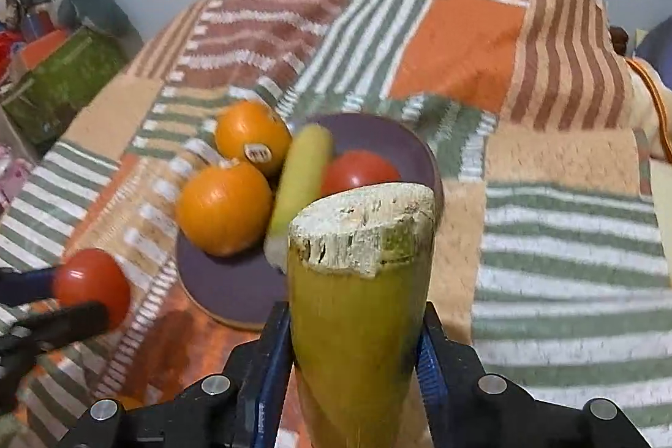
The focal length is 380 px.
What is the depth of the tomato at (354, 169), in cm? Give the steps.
True span ≈ 4.0 cm
Endpoints: (323, 176), (390, 162)
Span in the image = √((390 - 323)² + (176 - 162)²) = 68 px
Distance from the camera = focal length · true span / span in the image = 380 · 4.0 / 68 = 22.4 cm
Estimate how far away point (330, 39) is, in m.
0.395
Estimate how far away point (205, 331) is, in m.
0.219
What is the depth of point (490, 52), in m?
0.309
